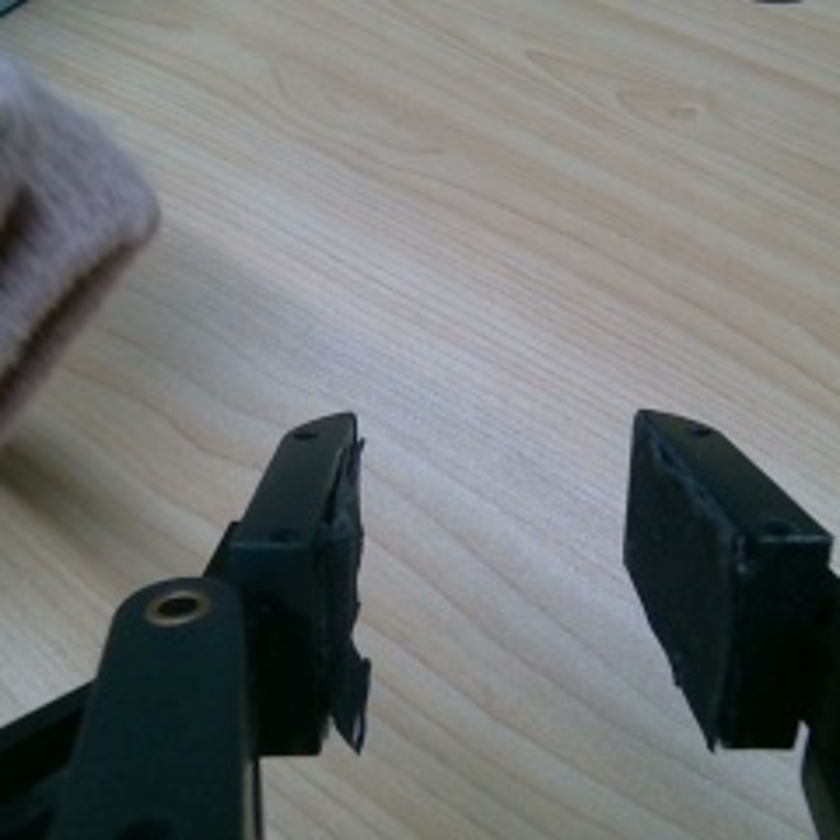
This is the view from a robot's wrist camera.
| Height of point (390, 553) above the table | 0.0cm |
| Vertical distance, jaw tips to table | 7.5cm |
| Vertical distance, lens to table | 17.6cm |
